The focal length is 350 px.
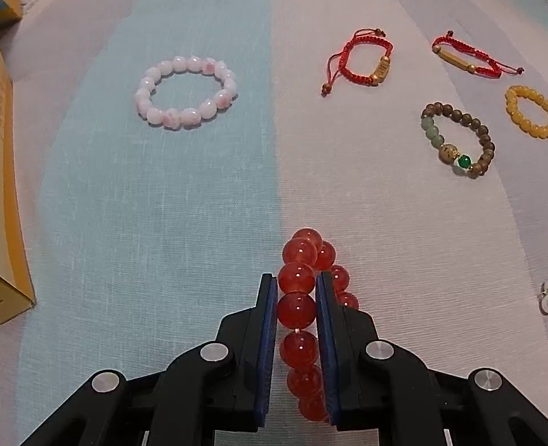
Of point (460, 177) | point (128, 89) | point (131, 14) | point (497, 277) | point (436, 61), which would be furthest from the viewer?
point (131, 14)

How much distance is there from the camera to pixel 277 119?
0.212 metres

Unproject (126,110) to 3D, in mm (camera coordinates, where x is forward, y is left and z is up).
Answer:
(214, 100, 74)

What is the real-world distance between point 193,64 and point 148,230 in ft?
0.433

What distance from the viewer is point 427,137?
21.3 cm

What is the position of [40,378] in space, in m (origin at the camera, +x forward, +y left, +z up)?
(0.133, 0.116, -0.078)

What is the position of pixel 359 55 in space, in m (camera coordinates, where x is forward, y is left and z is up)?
(0.254, -0.068, 0.134)

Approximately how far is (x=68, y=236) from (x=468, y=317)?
0.218 meters

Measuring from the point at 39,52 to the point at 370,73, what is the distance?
313 mm

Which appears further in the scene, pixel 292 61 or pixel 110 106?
pixel 292 61

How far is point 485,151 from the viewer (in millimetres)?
204

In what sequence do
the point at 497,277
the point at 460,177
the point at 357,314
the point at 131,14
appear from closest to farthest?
the point at 357,314 < the point at 497,277 < the point at 460,177 < the point at 131,14

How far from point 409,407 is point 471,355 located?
120 mm

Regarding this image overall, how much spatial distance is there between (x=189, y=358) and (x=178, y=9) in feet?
1.102

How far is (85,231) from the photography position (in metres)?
0.173

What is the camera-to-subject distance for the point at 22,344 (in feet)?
0.459

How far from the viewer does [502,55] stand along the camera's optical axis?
0.950 ft

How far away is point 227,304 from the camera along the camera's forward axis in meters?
0.159

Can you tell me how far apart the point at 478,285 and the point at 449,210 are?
0.048 m

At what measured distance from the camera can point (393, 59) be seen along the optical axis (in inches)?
10.11

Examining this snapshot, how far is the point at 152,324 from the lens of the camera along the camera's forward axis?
15.3cm

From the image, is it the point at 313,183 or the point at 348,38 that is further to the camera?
the point at 348,38
